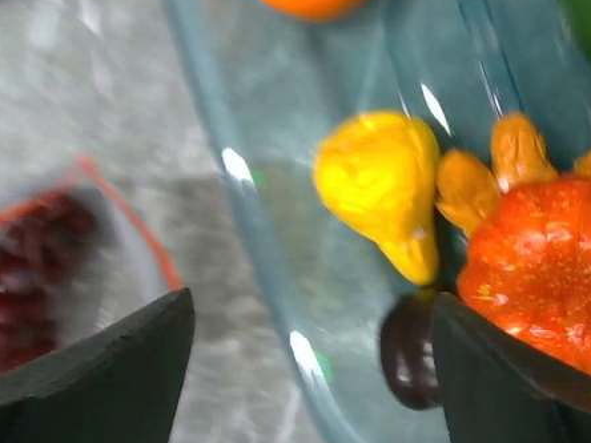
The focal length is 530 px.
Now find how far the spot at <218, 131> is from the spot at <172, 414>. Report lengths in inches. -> About 9.2 in.
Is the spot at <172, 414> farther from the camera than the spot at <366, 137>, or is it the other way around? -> The spot at <366, 137>.
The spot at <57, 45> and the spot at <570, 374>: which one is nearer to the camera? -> The spot at <570, 374>.
